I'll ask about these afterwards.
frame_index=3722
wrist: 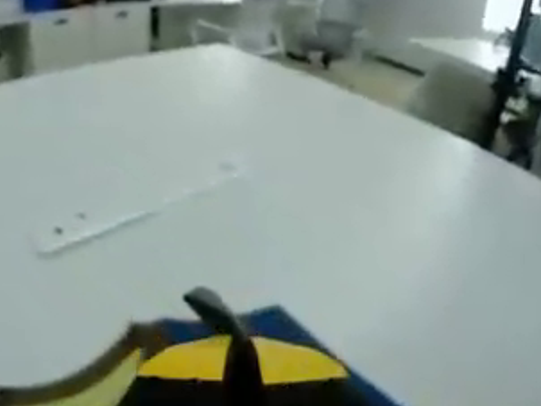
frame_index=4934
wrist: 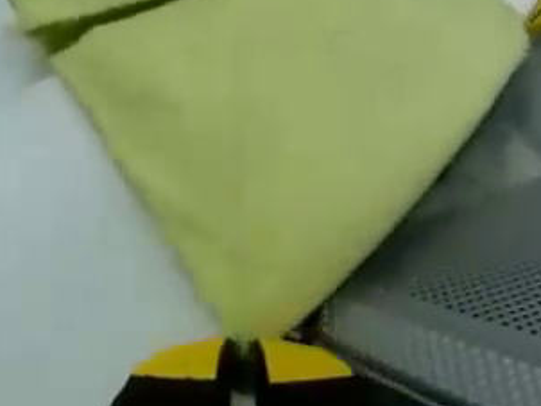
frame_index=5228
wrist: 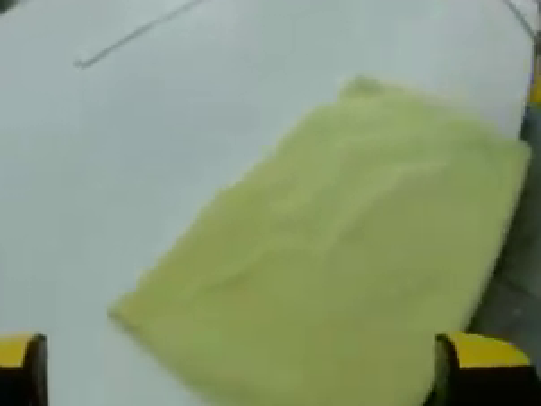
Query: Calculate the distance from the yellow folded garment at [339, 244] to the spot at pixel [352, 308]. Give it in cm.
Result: 5 centimeters
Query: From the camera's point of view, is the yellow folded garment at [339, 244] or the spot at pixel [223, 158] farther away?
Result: the spot at pixel [223, 158]
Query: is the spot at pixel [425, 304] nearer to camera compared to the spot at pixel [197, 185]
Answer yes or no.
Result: yes
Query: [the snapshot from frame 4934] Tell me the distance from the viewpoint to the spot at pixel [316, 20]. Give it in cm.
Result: 17 centimeters
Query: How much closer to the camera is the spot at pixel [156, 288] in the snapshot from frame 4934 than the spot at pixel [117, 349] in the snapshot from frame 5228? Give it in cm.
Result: 13 centimeters
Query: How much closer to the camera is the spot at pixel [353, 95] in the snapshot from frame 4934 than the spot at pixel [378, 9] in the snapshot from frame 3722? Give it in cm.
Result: 422 centimeters
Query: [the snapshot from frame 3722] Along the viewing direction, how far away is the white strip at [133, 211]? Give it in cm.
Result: 39 centimeters
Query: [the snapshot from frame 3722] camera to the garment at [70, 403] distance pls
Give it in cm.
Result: 20 centimeters
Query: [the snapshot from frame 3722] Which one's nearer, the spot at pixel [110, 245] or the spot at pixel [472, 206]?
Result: the spot at pixel [110, 245]
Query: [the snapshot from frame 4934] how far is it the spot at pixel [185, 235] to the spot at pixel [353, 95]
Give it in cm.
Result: 10 centimeters
